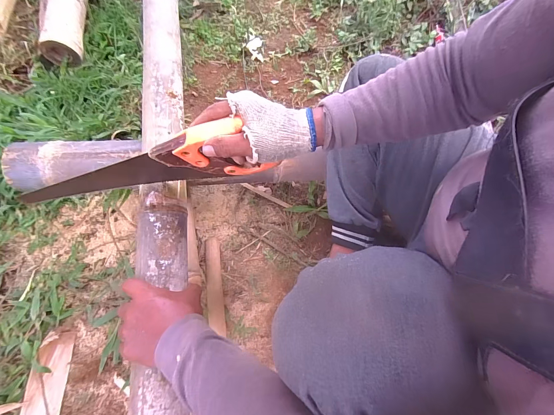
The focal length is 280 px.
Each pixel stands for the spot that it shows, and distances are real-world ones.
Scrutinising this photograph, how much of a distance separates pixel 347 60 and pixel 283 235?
0.593m

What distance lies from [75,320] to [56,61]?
1.952 feet

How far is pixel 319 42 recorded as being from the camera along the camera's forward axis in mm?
873

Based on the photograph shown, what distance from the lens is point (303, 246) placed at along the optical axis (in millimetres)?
632

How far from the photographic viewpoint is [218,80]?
0.813 m

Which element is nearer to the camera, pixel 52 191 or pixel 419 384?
pixel 419 384

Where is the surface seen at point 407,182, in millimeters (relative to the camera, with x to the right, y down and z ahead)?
(215, -42, 467)

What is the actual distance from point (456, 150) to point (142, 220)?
0.498 meters

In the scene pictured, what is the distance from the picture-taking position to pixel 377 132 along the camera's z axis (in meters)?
0.341

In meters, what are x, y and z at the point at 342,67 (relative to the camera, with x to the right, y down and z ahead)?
(0.197, -0.423, 0.855)

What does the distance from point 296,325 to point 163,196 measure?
32.9 cm

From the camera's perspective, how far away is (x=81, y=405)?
1.689 ft

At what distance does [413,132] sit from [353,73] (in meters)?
0.200

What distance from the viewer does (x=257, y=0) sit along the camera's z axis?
36.80 inches

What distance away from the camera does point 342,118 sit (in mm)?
328

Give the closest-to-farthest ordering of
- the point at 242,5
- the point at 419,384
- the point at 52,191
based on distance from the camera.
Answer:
the point at 419,384 < the point at 52,191 < the point at 242,5

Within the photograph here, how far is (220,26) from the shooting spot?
873mm

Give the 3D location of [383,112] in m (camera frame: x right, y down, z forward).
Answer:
(0.123, -0.110, 0.326)

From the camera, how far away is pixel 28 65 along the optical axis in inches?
31.68

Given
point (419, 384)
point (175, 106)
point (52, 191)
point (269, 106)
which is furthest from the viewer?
point (175, 106)

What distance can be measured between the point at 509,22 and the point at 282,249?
0.493 meters

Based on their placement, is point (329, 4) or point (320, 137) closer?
point (320, 137)

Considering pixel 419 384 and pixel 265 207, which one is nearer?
pixel 419 384
